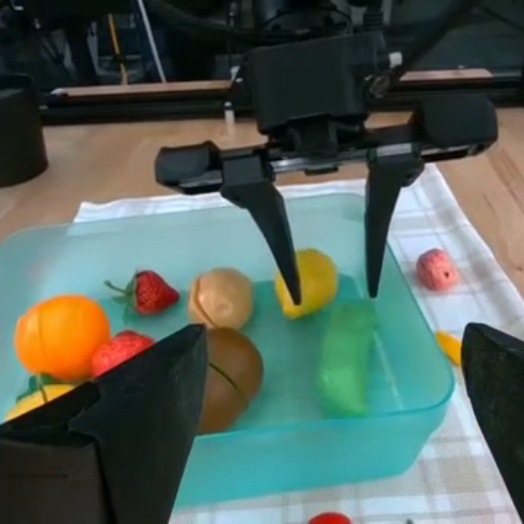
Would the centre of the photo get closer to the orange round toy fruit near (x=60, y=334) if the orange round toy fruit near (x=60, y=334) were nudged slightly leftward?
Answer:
no
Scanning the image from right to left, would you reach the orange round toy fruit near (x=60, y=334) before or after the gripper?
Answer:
after
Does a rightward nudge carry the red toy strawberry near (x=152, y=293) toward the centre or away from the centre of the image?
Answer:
toward the centre
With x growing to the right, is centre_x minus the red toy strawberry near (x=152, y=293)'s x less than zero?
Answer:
no
